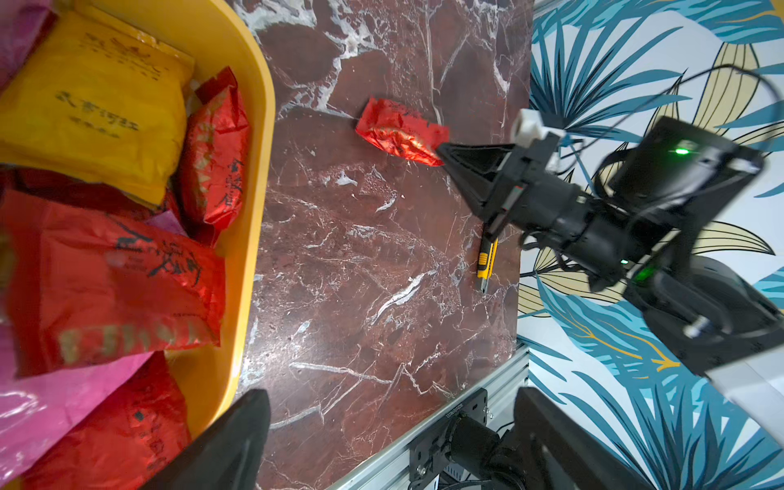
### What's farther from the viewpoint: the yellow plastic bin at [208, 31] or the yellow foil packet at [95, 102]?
The yellow plastic bin

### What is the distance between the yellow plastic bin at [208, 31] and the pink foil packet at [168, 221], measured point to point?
0.105 m

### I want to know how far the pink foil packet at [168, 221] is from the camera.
0.151 m

